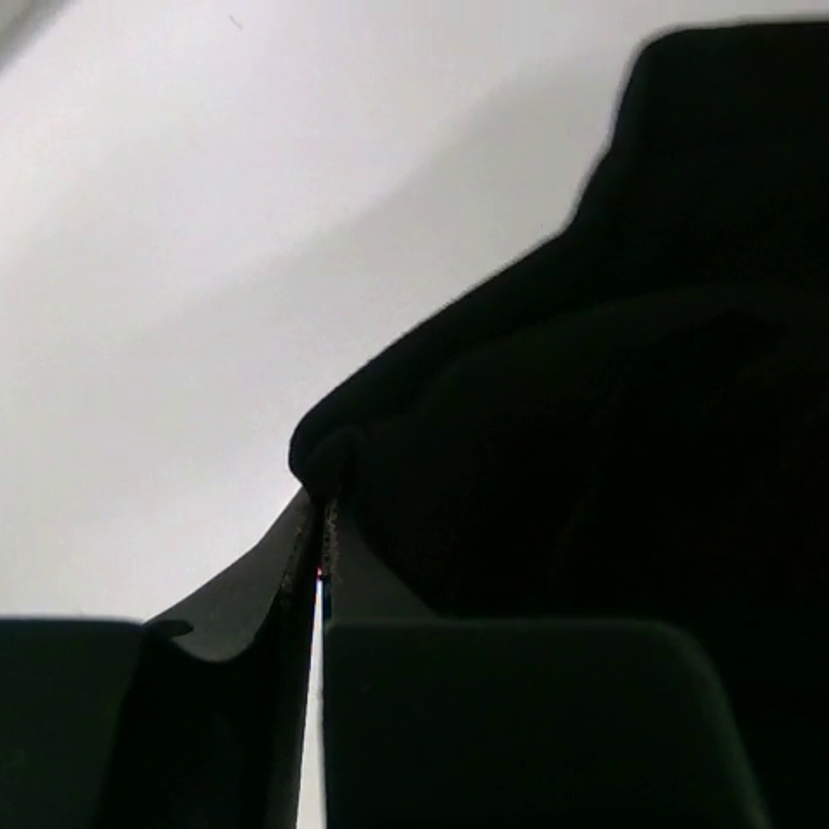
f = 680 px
What's the straight-line gap from fingertip to the black cloth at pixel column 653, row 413? -> 0.124 meters.
